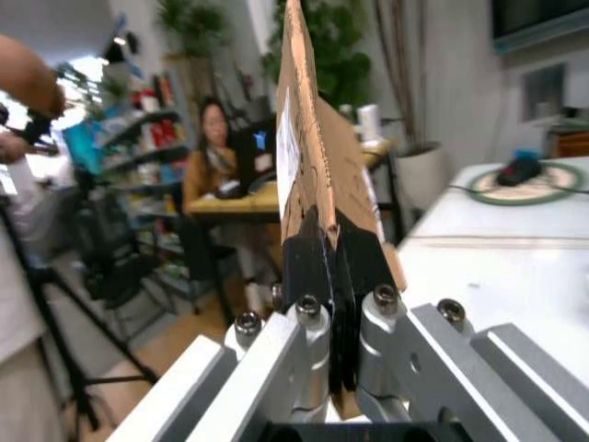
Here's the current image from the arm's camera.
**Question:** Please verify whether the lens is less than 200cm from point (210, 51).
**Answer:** Nope

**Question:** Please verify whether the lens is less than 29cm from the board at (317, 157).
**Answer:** Yep

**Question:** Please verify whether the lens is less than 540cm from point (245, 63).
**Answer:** Yep

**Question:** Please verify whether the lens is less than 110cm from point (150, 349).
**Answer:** Nope

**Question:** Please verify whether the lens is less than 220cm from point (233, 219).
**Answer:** Yep

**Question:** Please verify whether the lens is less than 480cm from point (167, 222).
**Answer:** Yep

